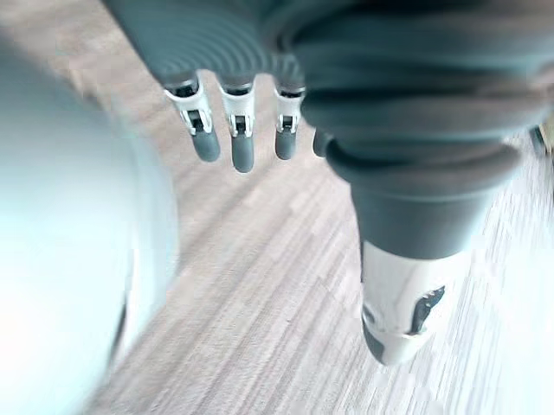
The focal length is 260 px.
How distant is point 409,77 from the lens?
0.160 ft

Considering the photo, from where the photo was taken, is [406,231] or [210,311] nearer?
[406,231]

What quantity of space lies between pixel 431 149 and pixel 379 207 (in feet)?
0.06

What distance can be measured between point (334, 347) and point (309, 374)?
0.10m

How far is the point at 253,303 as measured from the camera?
0.60 meters

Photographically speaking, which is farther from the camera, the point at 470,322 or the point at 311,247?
the point at 470,322

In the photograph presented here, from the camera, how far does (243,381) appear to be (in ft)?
1.87

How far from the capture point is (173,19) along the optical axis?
0.06 metres

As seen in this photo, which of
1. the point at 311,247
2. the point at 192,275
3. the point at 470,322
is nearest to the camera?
the point at 192,275

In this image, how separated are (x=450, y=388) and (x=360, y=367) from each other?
0.58 metres

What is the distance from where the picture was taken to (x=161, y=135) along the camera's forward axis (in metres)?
0.53

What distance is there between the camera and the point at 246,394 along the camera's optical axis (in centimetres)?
57.2

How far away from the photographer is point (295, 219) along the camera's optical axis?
70.2 centimetres

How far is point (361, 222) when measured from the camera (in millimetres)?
79

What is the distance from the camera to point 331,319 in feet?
2.40

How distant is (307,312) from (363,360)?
272 millimetres

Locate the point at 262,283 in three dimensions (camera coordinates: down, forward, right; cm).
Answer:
(16.4, 62.5, -4.9)

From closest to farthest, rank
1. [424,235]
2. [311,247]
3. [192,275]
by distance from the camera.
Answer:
[424,235], [192,275], [311,247]

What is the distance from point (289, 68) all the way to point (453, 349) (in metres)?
1.38

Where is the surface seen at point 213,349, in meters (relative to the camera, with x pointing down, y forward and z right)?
(0.280, 0.542, -0.144)

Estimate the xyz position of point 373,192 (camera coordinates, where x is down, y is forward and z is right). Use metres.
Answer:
(-0.005, 0.065, 0.022)

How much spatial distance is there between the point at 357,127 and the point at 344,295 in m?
0.77

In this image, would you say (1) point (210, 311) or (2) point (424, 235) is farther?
(1) point (210, 311)
